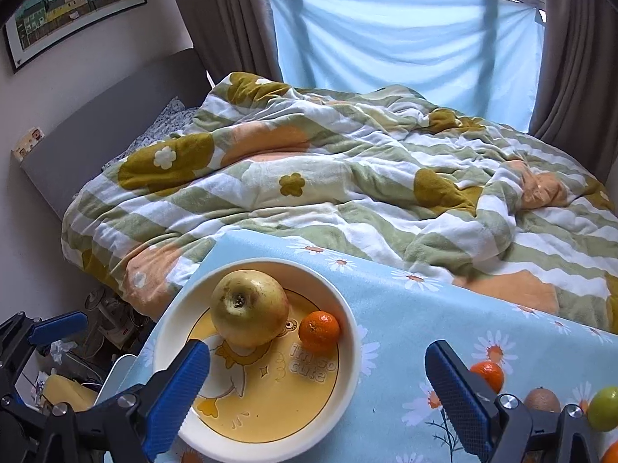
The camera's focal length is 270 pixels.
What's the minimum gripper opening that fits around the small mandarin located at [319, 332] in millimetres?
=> I'd say 36 mm.
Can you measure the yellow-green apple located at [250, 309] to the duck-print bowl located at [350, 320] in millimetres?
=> The distance is about 84 mm.
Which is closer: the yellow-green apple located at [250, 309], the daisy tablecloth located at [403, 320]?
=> The yellow-green apple.
